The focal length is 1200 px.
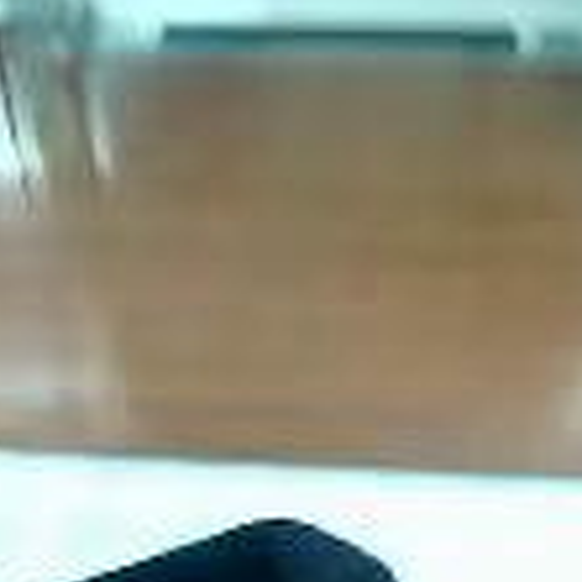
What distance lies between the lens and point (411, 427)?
98.1 centimetres

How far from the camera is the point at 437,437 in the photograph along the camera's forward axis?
0.970m

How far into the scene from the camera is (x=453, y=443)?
965 mm

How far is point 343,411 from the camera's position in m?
0.999

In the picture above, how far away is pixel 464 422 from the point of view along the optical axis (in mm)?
983

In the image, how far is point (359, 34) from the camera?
4.897 feet

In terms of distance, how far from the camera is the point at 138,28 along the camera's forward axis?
152.1 centimetres

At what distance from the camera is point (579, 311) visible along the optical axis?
3.562 ft
